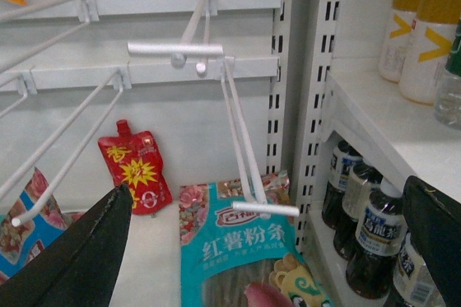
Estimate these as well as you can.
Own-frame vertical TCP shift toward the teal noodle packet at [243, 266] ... down
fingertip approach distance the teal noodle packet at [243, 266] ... 212 millimetres
